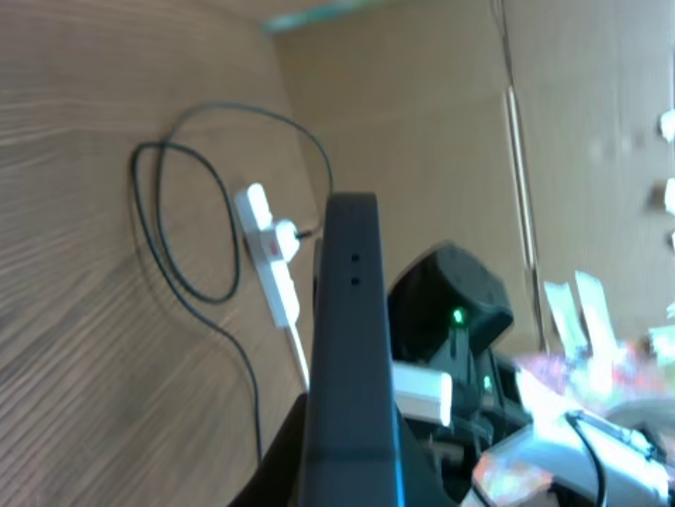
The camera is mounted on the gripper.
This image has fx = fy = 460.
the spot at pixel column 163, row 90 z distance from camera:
49.7 cm
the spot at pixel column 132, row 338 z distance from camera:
38.0 cm
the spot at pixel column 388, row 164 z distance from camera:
96.1 cm
